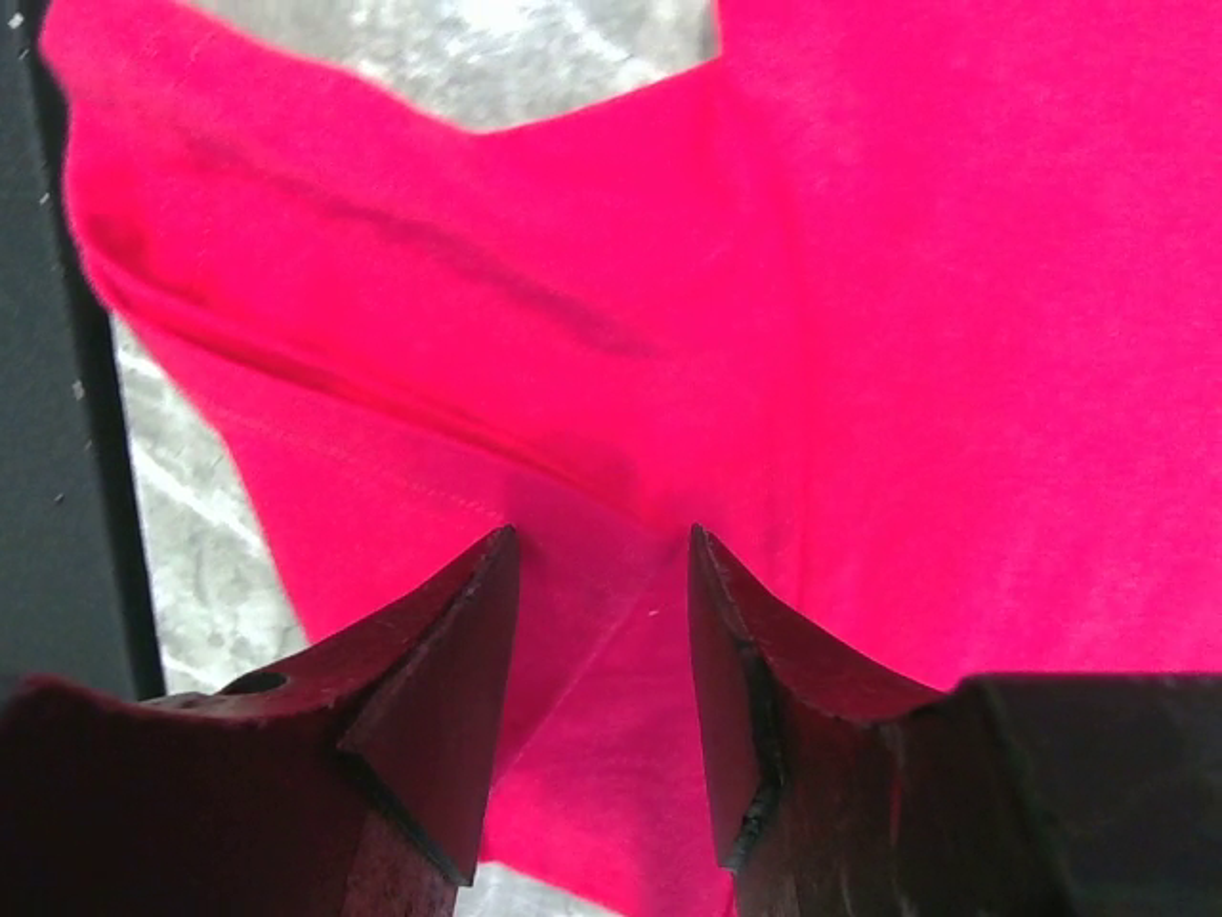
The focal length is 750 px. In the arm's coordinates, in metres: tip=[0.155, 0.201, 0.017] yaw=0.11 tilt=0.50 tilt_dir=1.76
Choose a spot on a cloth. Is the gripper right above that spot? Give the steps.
Cloth: pixel (854, 297)
Where the gripper would land: (601, 538)
Error right in the picture ≈ 0.046 m
Error up in the picture ≈ 0.048 m
Picture right, in the arm's axes = (cos(yaw), sin(yaw)) = (cos(0.11), sin(0.11)) = (0.994, 0.110)
Picture up, in the arm's axes = (-sin(yaw), cos(yaw)) = (-0.110, 0.994)
Move = error right × picture right + error up × picture up = 0.046 × (0.994, 0.110) + 0.048 × (-0.110, 0.994) = (0.040, 0.053) m
Target = tip + move = (0.155, 0.201) + (0.040, 0.053) = (0.195, 0.254) m
Distance to move = √(0.040² + 0.053²) = 0.066 m
Lined up (within 0.02 m)? 0.066 ≥ 0.02, so no
